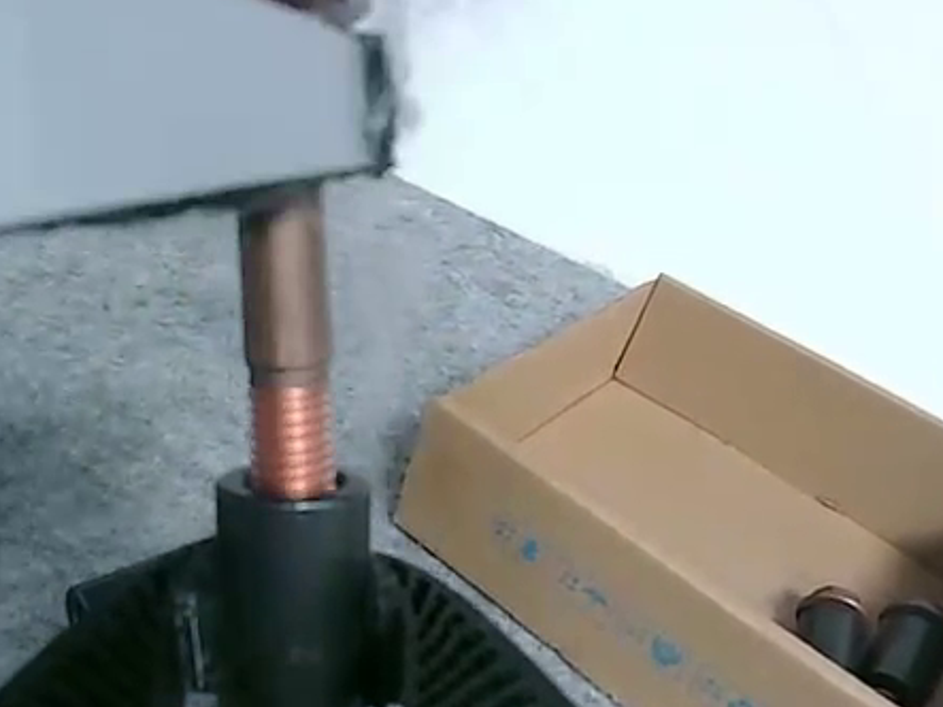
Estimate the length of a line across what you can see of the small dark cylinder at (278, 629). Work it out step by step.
Physical size ≈ 1.8 cm
Opposite edges: (218, 629), (367, 629)
Size in the image = 367 - 218 = 149 px
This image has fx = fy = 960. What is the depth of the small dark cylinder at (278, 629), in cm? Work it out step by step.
Distance from the camera = focal length * physical size / size in the image = 960 * 1.8 / 149 = 11.6 cm
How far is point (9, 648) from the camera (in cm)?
24.3
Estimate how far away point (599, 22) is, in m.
0.45
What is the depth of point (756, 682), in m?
0.23
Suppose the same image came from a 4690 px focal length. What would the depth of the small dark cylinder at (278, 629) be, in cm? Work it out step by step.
Distance from the camera = focal length * physical size / size in the image = 4690 * 1.8 / 149 = 56.7 cm
